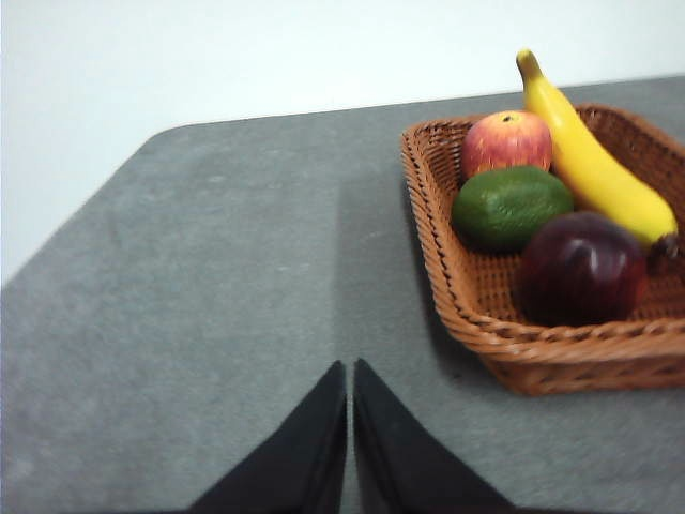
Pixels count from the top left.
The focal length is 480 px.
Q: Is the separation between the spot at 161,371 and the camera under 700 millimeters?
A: yes
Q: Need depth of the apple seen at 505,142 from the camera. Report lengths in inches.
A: Roughly 14.1 inches.
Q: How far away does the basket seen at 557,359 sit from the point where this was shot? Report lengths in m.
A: 0.198 meters or so.
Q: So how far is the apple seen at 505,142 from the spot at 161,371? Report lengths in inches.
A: It comes to 11.1 inches.
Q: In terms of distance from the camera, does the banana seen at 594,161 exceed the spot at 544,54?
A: no
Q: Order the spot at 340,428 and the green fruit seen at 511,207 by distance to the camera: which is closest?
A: Closer: the spot at 340,428
